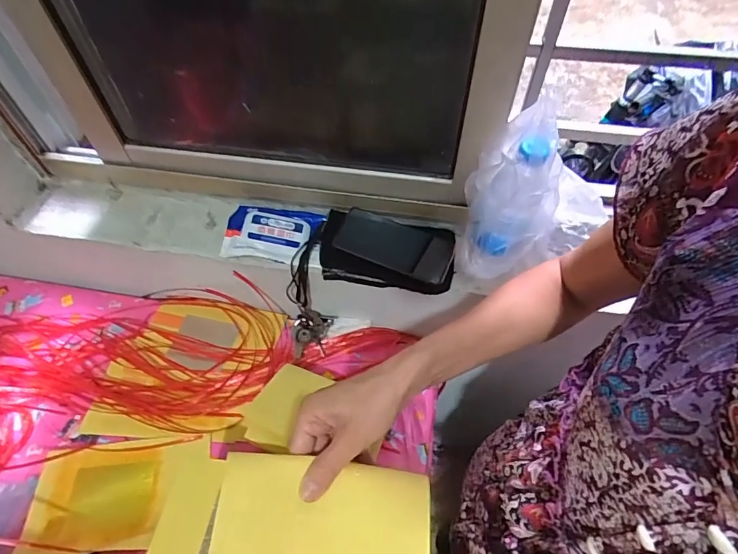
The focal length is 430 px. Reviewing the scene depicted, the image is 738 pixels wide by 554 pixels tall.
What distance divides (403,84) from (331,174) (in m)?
0.513

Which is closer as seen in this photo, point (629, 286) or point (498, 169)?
point (629, 286)

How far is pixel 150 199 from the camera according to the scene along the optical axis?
729 millimetres

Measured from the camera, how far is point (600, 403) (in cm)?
26.6

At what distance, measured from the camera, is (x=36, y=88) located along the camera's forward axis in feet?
2.345

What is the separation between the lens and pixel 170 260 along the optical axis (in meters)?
0.695

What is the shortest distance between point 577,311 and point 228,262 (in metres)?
0.488

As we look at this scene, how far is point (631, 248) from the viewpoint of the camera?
12.49 inches

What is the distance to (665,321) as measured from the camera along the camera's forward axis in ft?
0.776

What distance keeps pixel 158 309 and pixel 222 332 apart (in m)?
0.136

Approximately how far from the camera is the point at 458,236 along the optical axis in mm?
667

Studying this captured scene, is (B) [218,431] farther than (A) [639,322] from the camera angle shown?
Yes

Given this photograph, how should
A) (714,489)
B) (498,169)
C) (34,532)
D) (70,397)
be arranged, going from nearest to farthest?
(714,489) < (498,169) < (34,532) < (70,397)

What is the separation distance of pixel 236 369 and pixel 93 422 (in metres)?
0.215

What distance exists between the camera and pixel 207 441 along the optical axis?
63.3cm

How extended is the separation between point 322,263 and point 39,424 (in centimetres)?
48.9

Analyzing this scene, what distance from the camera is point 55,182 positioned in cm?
75.3

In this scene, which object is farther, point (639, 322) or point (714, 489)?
point (639, 322)

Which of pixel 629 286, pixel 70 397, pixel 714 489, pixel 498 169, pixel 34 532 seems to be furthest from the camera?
pixel 70 397

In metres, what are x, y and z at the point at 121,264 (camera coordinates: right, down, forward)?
(-0.425, -0.021, 0.744)

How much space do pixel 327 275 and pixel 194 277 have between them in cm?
25.5

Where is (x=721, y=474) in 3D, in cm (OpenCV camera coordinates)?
(16.4, 9.2, 20.2)

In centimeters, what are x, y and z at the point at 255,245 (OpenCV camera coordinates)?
(-16.8, -4.7, 64.2)
